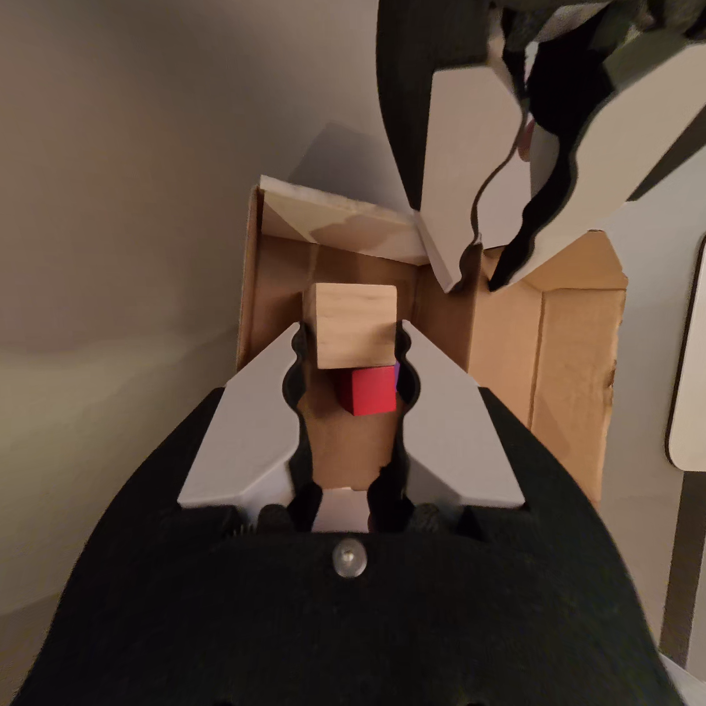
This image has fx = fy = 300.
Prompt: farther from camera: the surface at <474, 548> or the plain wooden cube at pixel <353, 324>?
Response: the plain wooden cube at pixel <353, 324>

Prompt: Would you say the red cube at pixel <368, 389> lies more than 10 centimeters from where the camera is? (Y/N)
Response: Y

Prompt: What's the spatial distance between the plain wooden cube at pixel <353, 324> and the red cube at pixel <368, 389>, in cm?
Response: 4.2 centimeters

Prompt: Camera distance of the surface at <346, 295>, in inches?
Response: 5.2 inches

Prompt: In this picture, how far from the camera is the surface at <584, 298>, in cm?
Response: 20.7 centimeters

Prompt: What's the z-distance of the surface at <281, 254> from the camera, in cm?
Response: 16.4 centimeters

